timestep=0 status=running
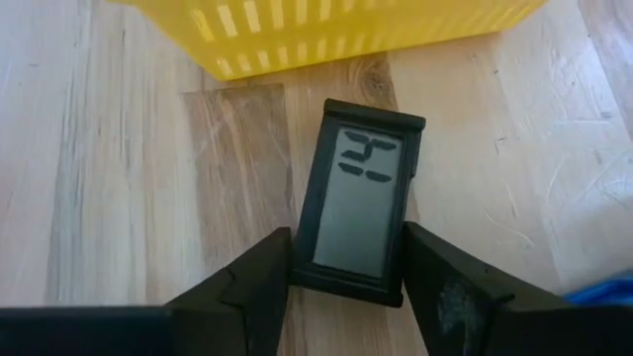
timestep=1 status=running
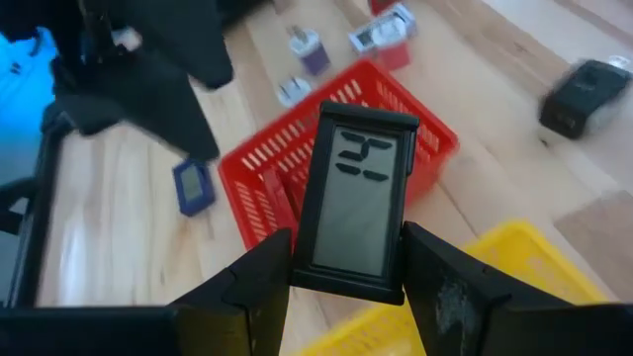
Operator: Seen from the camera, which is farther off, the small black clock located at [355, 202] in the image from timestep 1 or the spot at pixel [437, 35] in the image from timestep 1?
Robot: spot at pixel [437, 35] in the image from timestep 1
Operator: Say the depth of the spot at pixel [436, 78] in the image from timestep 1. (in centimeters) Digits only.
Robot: 28.9
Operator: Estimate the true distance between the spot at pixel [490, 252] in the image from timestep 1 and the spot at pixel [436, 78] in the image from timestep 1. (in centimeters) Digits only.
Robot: 17.7
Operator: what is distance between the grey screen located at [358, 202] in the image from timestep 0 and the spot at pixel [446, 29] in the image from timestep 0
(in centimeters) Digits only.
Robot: 7.5
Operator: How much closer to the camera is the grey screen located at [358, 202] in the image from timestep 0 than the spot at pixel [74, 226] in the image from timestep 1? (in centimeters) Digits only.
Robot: 30.0
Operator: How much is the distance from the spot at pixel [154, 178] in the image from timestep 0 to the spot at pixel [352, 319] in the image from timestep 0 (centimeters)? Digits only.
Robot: 8.8
